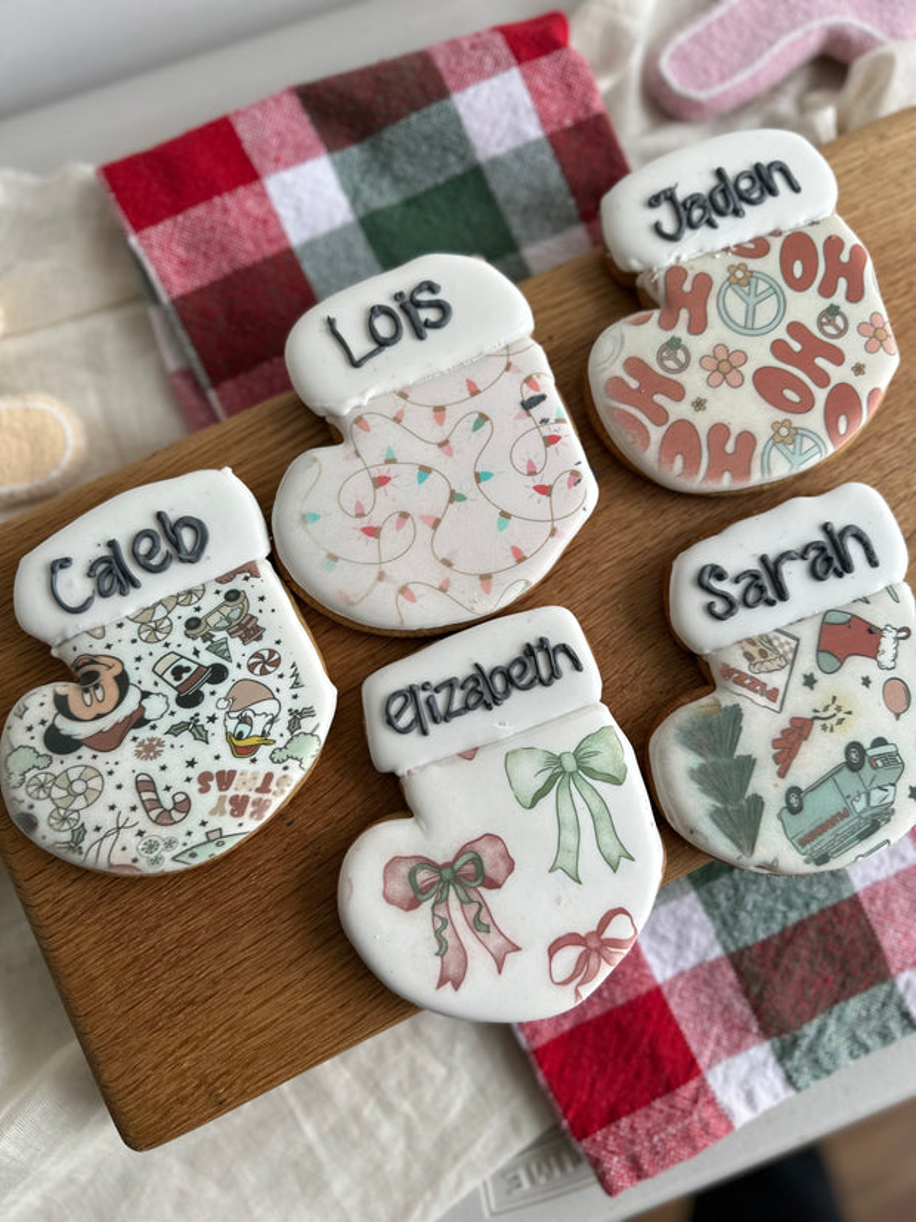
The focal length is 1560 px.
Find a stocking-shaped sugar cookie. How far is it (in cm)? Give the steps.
Pixel: (501, 826)
Edge pixels: (492, 1018), (510, 616)
Span in the image = √((510 − 492)² + (1018 − 616)²) = 402 px
True span ≈ 9.4 cm
Depth = focal length × true span ÷ span in the image = 1560 × 9.4 ÷ 402 = 36.5 cm
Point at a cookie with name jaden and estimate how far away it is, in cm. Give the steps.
Pixel: (739, 316)
Edge pixels: (727, 491), (748, 133)
Span in the image = √((748 − 727)² + (491 − 133)²) = 359 px
True span ≈ 8.8 cm
Depth = focal length × true span ÷ span in the image = 1560 × 8.8 ÷ 359 = 38.2 cm
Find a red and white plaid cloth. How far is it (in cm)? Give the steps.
Pixel: (362, 195)
Edge pixels: (149, 284), (597, 93)
Span in the image = √((597 − 149)² + (284 − 93)²) = 487 px
True span ≈ 14.5 cm
Depth = focal length × true span ÷ span in the image = 1560 × 14.5 ÷ 487 = 46.4 cm
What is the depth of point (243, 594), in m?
0.366
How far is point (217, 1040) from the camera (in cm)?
36.6
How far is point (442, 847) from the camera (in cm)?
36.3
